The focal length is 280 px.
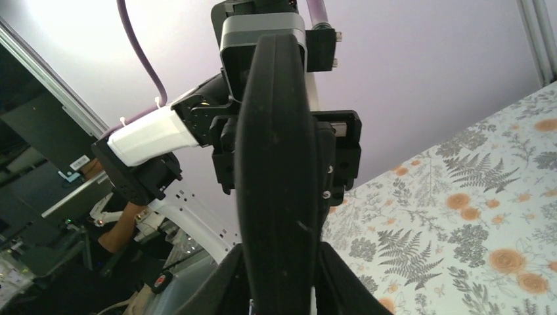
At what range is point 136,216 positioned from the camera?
1393 mm

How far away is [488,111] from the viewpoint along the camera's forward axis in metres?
0.72

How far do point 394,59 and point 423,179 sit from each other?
0.29 metres

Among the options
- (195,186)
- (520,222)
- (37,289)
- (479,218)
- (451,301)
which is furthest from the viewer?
(37,289)

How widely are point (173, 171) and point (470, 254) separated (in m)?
0.50

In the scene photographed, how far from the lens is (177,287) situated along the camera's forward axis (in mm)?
896

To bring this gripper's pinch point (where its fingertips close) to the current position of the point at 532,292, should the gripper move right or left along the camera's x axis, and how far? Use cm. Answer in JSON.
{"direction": "right", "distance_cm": 32.4}

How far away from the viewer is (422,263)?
0.48 meters

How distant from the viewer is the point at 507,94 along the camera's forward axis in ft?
2.30

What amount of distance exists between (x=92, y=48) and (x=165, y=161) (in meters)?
0.43

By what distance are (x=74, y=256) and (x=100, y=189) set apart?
7.975ft

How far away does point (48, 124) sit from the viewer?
2.674ft

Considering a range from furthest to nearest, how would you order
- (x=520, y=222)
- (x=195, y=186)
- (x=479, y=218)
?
(x=195, y=186)
(x=479, y=218)
(x=520, y=222)

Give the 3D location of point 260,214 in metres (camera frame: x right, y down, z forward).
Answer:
(-0.004, 0.010, 0.053)

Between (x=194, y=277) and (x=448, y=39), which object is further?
(x=194, y=277)

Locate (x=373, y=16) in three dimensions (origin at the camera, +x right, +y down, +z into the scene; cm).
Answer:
(21.3, -32.7, 63.5)

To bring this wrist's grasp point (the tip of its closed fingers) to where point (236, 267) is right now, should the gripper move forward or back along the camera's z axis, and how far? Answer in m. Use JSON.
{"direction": "back", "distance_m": 0.020}

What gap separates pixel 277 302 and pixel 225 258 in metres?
0.02

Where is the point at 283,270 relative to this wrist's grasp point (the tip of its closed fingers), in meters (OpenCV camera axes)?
(-0.001, -0.011, -0.038)

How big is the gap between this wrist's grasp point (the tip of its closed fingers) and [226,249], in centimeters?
44.1

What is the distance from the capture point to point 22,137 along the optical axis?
30.90 inches

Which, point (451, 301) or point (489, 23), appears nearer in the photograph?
point (451, 301)

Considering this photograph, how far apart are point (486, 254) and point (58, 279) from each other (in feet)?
5.35

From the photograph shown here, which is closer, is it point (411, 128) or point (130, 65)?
point (130, 65)

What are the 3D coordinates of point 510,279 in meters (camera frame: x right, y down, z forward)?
(0.318, 0.166, 0.385)

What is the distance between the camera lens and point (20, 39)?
67.3 centimetres

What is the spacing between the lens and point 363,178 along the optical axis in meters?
0.82
